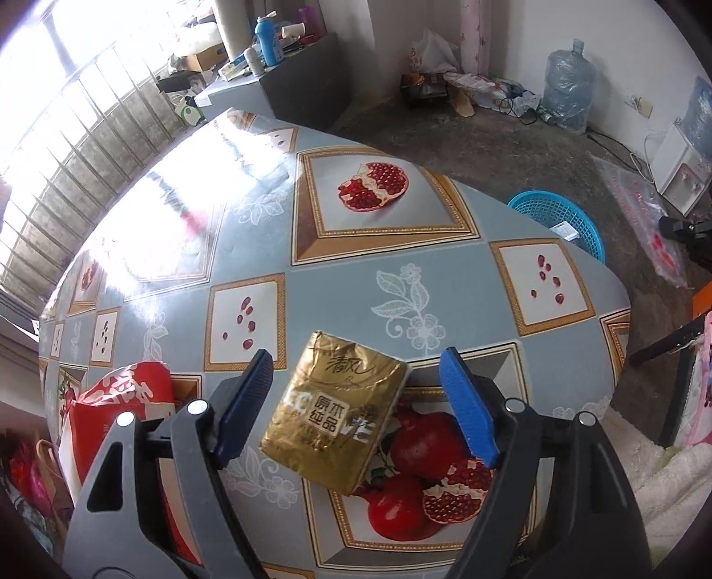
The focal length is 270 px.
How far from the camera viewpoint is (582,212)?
0.450 metres

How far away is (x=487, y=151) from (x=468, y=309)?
97.1 cm

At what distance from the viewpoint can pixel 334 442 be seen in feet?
0.367

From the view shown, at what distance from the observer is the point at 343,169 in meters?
0.230

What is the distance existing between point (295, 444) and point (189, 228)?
0.233 metres

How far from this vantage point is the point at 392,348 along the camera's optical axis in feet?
0.512

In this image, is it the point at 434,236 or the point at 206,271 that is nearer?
the point at 434,236

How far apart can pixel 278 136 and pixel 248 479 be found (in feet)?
1.091

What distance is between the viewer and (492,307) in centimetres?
15.5

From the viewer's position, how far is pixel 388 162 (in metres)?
0.231

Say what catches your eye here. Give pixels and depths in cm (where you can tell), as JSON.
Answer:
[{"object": "red bag", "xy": [119, 401]}, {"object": "gold tissue packet", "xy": [334, 411], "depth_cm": 11.9}, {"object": "worktop", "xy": [356, 284], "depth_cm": 17.8}]

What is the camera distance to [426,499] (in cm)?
11.3

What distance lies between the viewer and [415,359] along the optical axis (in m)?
0.151

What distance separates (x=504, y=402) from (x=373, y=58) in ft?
4.500

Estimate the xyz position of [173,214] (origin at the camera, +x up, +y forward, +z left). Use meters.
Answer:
(0.079, 0.256, 0.214)

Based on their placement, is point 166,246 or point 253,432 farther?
point 166,246

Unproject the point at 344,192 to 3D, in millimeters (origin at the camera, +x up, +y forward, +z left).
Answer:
(75, 216, 12)

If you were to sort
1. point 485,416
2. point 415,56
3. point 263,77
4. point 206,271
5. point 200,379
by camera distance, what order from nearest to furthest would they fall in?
point 485,416
point 200,379
point 206,271
point 263,77
point 415,56
